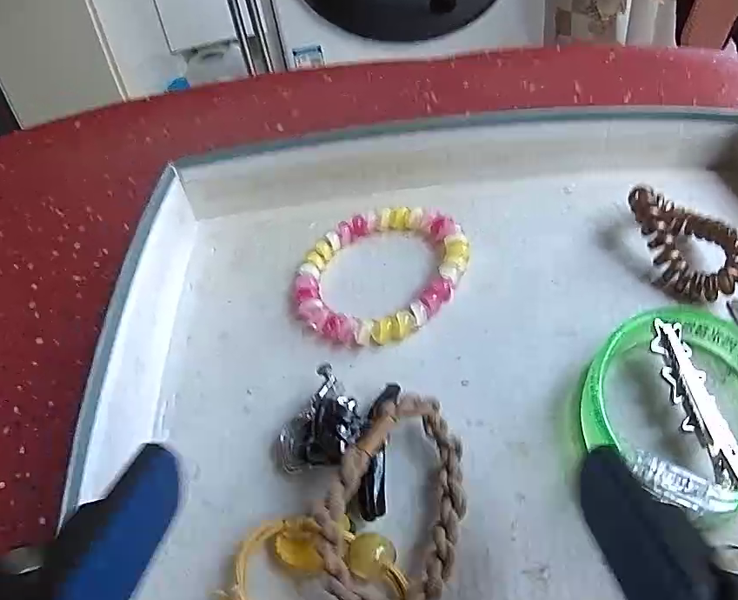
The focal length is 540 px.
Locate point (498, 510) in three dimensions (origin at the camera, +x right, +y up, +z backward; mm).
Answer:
(38, -61, -145)

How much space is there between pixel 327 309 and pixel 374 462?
65mm

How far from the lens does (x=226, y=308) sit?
0.21 m

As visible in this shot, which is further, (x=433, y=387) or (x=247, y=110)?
(x=247, y=110)

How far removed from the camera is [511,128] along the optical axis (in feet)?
0.72

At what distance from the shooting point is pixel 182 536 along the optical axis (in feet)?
0.50

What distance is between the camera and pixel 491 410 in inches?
6.53

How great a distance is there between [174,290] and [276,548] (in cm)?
12.0

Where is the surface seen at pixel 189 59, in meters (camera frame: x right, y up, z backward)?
(-0.429, 0.572, -1.139)

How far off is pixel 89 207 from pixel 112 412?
17.4cm

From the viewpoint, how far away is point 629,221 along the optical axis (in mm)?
213

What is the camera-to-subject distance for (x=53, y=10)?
0.72 m

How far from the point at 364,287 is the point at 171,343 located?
0.262ft

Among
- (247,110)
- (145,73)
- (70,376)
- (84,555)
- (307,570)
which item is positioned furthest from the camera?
(145,73)

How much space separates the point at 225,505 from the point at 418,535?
6.1cm

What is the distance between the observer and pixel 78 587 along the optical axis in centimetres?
6.3

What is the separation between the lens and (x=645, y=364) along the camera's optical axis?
16.6 cm

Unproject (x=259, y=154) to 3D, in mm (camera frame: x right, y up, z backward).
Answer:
(-48, 64, -227)

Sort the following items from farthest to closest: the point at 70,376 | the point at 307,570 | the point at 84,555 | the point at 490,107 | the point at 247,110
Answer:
1. the point at 247,110
2. the point at 490,107
3. the point at 70,376
4. the point at 307,570
5. the point at 84,555

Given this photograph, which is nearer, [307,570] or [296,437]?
[307,570]

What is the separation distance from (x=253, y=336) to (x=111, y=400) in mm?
60

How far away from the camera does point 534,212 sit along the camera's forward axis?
8.77 inches

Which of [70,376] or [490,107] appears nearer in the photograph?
[70,376]
